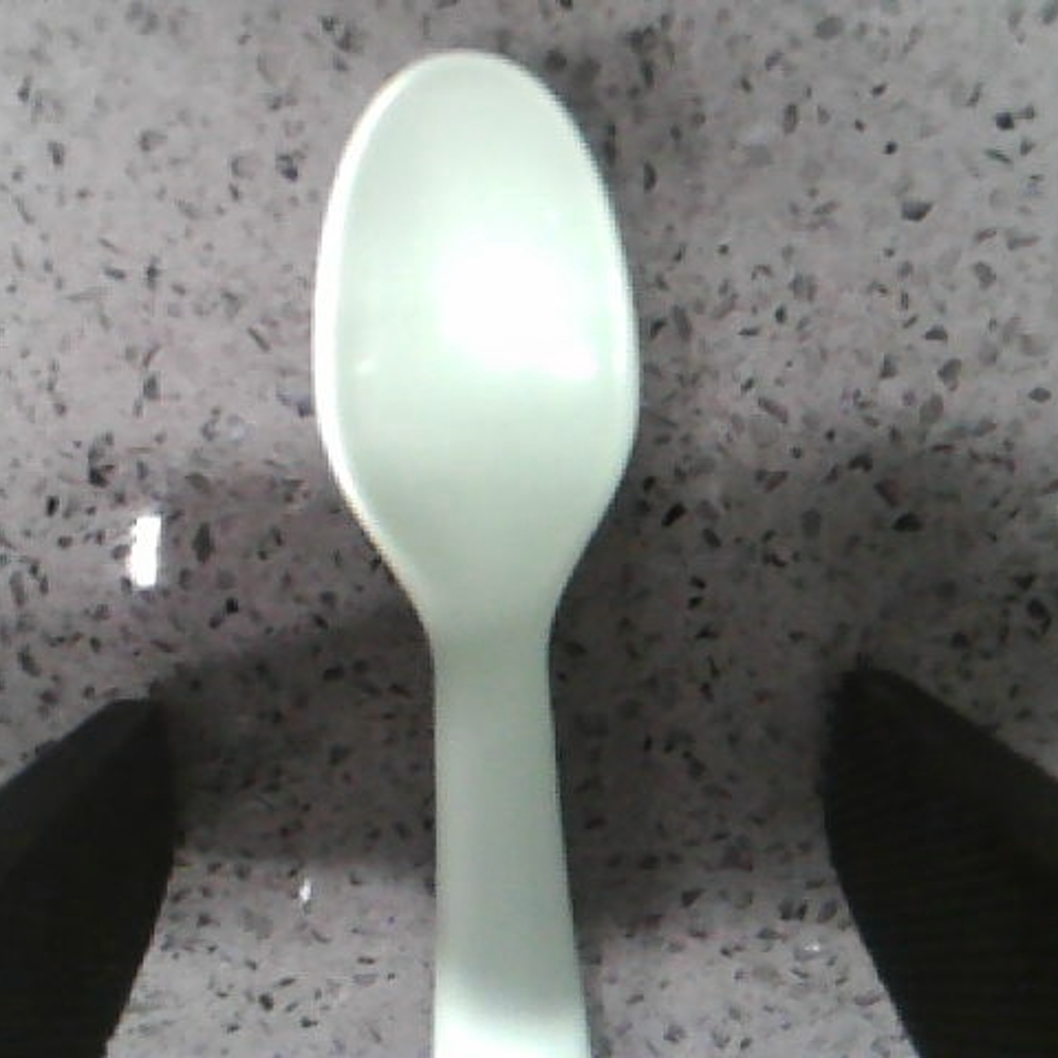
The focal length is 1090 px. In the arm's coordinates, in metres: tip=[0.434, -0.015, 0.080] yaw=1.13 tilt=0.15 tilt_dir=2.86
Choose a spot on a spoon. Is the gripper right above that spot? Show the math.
Spoon: at (472, 298)
Where the gripper would land: (493, 757)
Gap right in the picture ~ -0.003 m
Gap up in the picture ~ 0.049 m
Picture right, in the arm's axes = (cos(yaw), sin(yaw)) = (cos(1.13), sin(1.13)) = (0.427, 0.904)
Picture up, in the arm's axes = (-sin(yaw), cos(yaw)) = (-0.904, 0.427)
Move = gap right * picture right + gap up * picture up = -0.003 * (0.427, 0.904) + 0.049 * (-0.904, 0.427) = (-0.046, 0.018) m
Target = tip + move = (0.434, -0.015) + (-0.046, 0.018) = (0.388, 0.003) m
Distance to move = sqrt((-0.046)**2 + 0.018**2) = 0.049 m
Lined up (within 0.02 m)? 0.049 >= 0.02, so no
